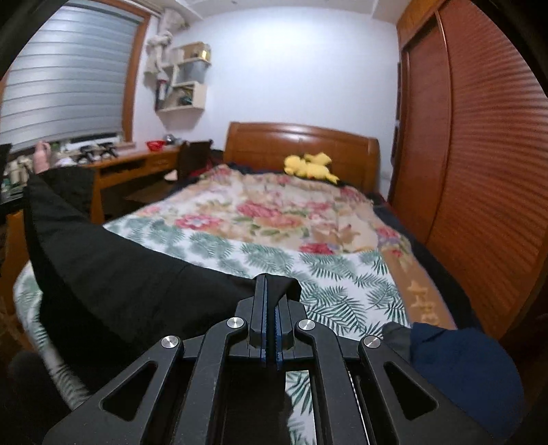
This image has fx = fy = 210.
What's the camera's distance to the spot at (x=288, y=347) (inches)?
3 in
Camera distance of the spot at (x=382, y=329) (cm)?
35 cm
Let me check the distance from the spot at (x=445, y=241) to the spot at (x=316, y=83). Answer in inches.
69 in
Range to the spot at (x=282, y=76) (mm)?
1671 mm
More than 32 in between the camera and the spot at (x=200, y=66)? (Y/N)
Y
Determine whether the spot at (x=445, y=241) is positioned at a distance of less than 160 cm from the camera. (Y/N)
Y
